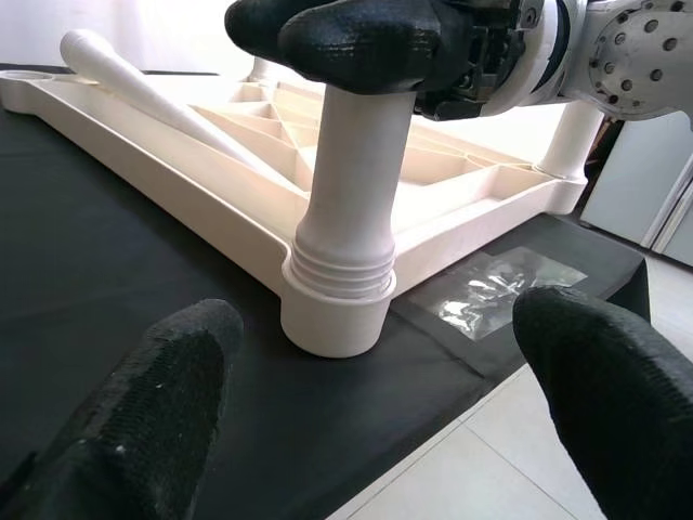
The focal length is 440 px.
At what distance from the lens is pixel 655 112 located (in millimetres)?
207

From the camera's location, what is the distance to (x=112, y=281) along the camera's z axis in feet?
0.729

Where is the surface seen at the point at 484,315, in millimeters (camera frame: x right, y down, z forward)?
(77, 32, 259)

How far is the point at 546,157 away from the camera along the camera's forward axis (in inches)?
16.52

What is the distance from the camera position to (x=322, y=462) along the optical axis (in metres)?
0.157

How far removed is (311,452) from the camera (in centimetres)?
15.9

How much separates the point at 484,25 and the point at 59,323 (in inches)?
8.18

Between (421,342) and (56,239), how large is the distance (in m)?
0.207

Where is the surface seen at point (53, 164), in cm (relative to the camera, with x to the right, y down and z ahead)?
(-22.1, -7.2, 32.9)

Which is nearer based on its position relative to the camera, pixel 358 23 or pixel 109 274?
pixel 358 23

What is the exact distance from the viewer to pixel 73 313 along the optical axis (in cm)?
19.7

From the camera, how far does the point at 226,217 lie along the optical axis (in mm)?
238

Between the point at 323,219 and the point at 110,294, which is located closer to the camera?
the point at 323,219

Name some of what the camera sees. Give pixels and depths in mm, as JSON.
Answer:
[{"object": "loose leg", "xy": [140, 91], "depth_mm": 355}]

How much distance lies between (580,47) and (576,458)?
0.674 feet

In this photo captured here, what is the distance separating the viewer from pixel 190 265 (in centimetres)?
24.4

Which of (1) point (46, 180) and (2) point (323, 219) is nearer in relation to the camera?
(2) point (323, 219)

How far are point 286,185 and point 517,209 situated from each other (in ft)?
0.633
